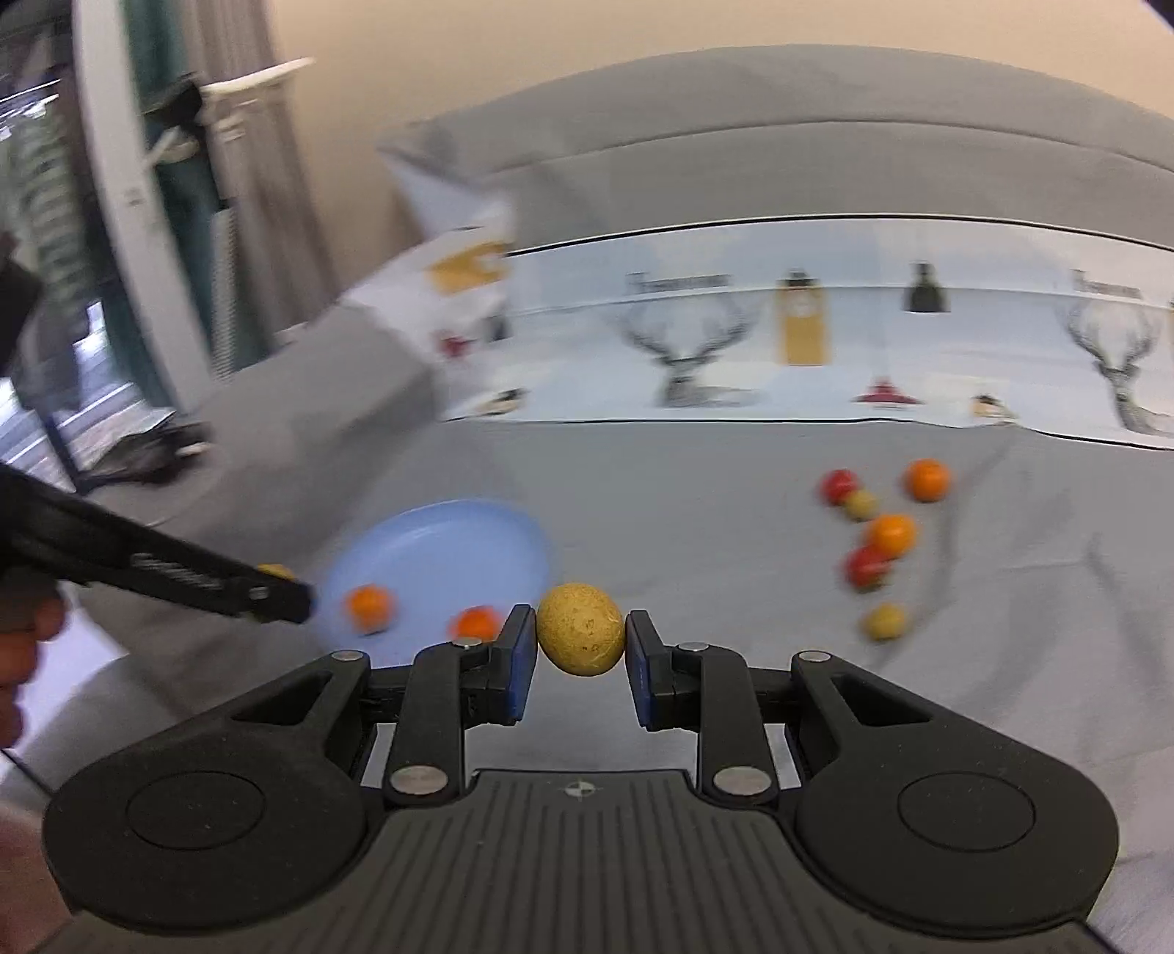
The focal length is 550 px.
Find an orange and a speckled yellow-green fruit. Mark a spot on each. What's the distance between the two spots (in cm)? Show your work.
Orange: pixel (890, 534), depth ≈ 36.9 cm
Speckled yellow-green fruit: pixel (580, 624), depth ≈ 13.2 cm
Gap across the image ≈ 23.3 cm
Depth gap = 36.9 - 13.2 = 23.7 cm
Straight-line distance = sqrt(gap across the image^2 + depth gap^2) = sqrt(23.3^2 + 23.7^2) = 33.2 cm
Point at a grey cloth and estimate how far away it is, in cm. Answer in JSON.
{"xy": [752, 130], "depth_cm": 54.6}
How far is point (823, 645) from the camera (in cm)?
33.1
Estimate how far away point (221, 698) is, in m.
0.359
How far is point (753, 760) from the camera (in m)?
0.062
